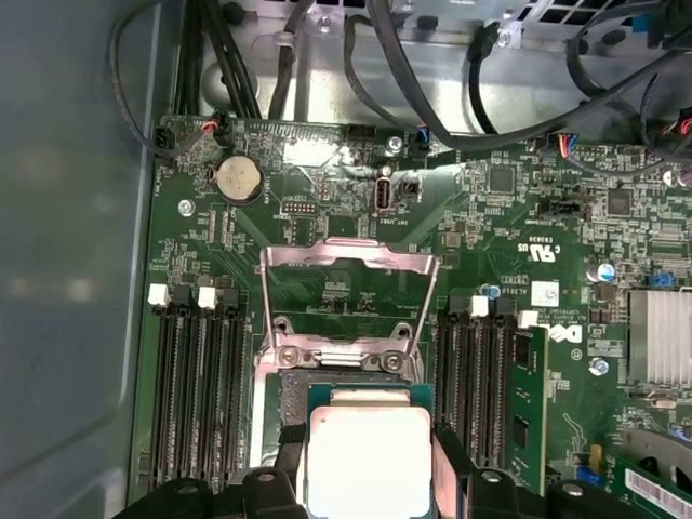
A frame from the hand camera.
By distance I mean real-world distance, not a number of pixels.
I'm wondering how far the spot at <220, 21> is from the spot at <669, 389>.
27.8 centimeters.

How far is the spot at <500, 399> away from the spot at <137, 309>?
16.7 centimeters.

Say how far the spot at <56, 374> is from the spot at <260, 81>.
16.1 centimeters.

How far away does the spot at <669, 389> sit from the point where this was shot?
19.9 centimeters.

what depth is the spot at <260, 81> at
21.9 centimeters.

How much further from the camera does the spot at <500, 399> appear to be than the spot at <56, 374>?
5.4 centimeters.

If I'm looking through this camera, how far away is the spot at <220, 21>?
20.9 centimeters.

